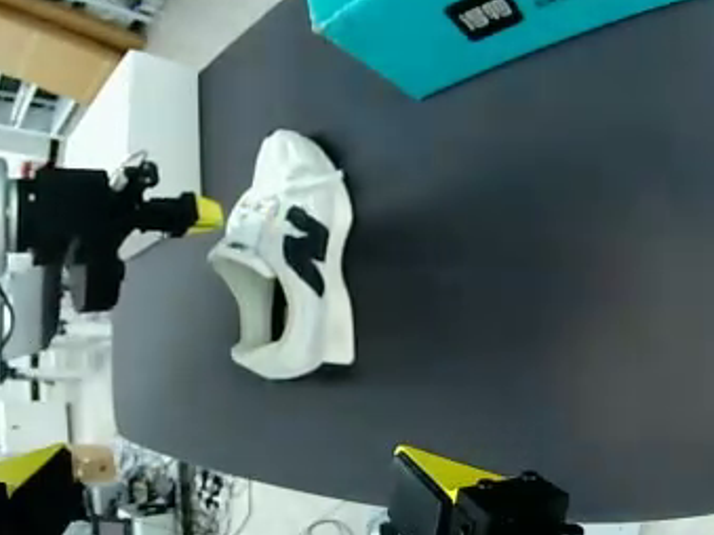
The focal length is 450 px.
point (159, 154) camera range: 25in
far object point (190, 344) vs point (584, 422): Point (190, 344)
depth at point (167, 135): 26in
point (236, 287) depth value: 18in
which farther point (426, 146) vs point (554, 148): Point (426, 146)
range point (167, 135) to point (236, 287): 14in
